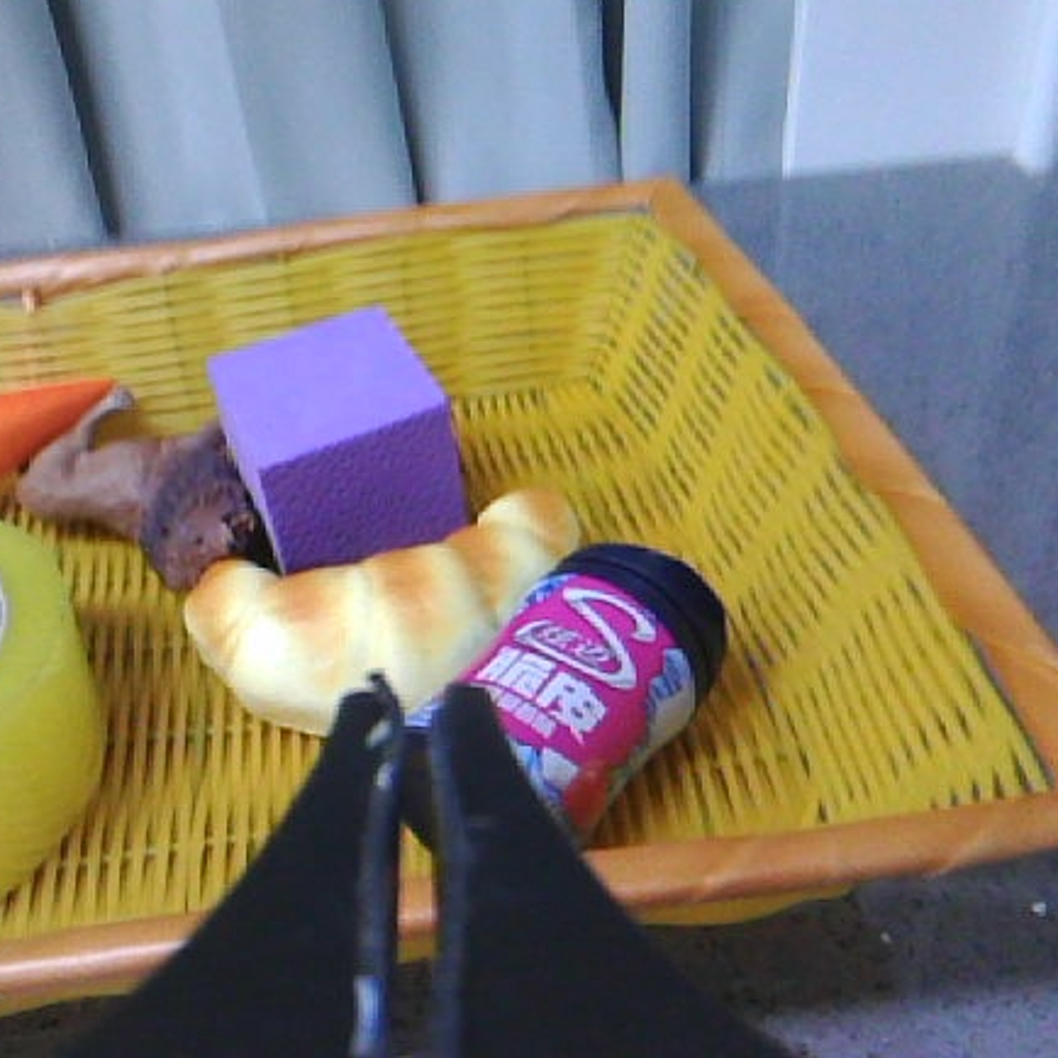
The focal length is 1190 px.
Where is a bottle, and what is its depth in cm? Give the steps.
Location: (605, 661)
Edge pixels: (522, 602), (672, 738)
Size in pixels = sqrt((672 - 522)**2 + (738 - 602)**2) = 202 px
Physical size ~ 4.6 cm
Depth = focal length * physical size / size in pixels = 1190 * 4.6 / 202 = 27.1 cm
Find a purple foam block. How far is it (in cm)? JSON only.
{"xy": [335, 418], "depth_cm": 34.1}
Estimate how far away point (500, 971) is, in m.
0.07
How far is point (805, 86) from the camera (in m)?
0.58
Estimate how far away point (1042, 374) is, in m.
0.44
